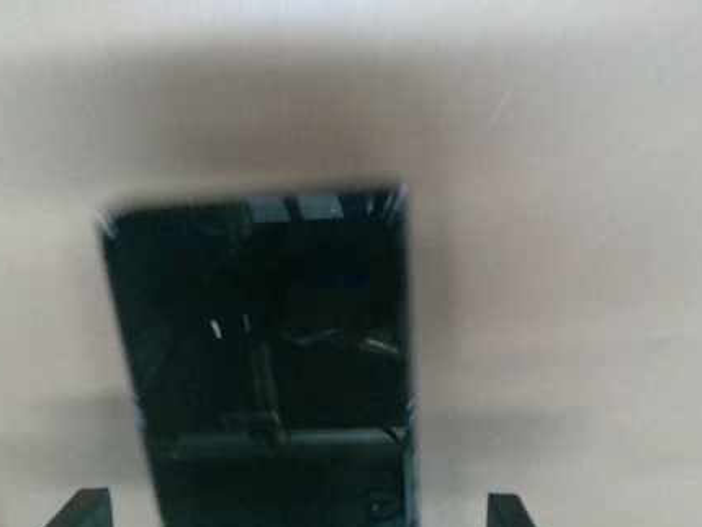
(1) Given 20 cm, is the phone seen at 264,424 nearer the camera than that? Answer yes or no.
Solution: Yes.
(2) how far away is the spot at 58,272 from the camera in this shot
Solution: 15.9 cm.
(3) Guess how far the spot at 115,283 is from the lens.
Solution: 14.0 cm.
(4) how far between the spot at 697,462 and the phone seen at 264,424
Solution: 12.6 cm.
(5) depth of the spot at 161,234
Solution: 13.6 cm.
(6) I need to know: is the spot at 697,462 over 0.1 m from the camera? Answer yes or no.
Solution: Yes.
